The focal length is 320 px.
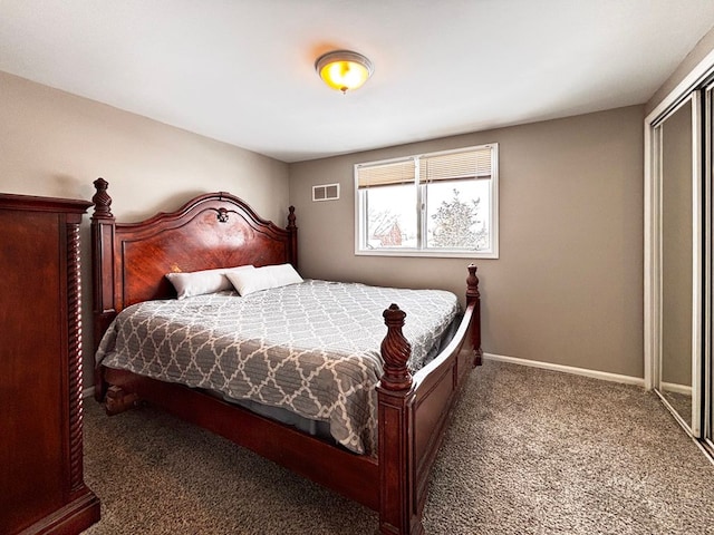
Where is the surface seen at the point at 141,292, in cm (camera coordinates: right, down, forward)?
(-181, 21, 270)

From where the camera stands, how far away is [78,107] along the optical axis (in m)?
2.45

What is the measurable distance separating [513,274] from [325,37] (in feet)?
8.29

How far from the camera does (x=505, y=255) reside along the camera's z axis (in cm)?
313

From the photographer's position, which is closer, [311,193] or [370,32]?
[370,32]

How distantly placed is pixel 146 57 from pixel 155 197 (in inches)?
52.2

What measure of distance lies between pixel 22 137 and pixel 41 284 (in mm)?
1664

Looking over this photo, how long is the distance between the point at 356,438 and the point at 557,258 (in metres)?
2.56

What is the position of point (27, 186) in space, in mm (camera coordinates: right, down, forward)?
(-2256, -554, 2211)

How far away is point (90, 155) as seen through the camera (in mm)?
2518

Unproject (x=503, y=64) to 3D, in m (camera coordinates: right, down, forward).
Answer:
(0.92, -1.27, 2.02)

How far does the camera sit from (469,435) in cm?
198

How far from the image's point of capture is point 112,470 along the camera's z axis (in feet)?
5.57

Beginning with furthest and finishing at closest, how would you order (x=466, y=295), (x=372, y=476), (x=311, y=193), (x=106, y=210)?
(x=311, y=193)
(x=466, y=295)
(x=106, y=210)
(x=372, y=476)

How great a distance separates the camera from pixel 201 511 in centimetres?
144

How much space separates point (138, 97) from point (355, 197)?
2.24 metres

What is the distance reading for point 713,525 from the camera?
4.40 feet

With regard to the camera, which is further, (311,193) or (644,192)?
(311,193)

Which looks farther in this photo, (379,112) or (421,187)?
(421,187)

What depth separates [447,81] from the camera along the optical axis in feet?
7.35

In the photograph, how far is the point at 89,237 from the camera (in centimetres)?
252

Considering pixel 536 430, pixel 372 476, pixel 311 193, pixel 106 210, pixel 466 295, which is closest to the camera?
pixel 372 476

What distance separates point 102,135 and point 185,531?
2812 millimetres
